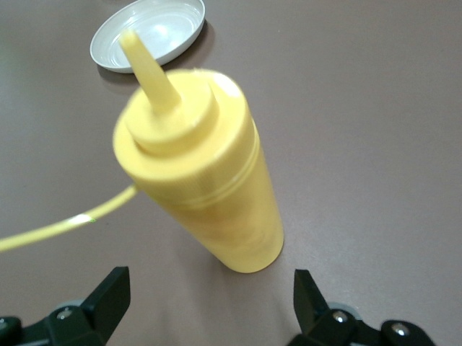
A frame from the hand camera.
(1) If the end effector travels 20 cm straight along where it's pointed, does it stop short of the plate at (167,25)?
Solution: yes
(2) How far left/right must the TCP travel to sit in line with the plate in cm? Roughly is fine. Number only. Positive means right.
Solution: -9
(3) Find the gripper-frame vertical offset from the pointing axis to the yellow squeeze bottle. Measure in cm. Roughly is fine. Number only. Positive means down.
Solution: -8
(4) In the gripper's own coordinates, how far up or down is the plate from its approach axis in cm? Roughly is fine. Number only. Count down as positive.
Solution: -27
